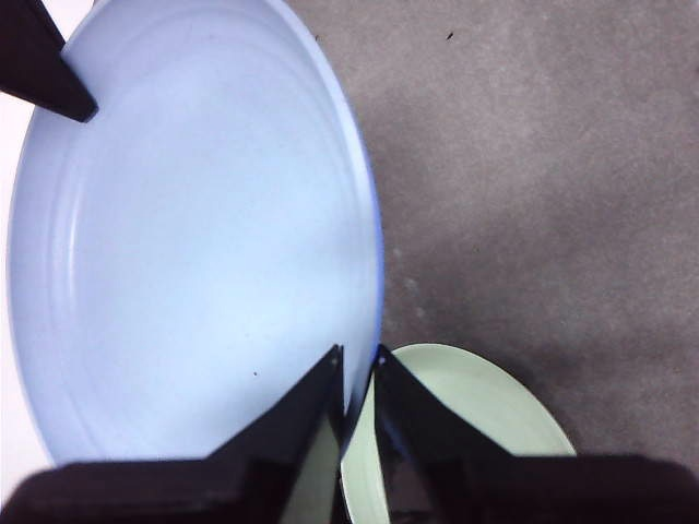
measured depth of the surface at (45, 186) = 20.1 centimetres
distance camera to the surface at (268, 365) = 16.2 centimetres
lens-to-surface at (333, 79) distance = 13.6 centimetres
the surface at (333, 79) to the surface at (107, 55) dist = 9.5 centimetres
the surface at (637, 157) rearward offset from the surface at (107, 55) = 8.2 centimetres
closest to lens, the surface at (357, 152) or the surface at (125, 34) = The surface at (357, 152)
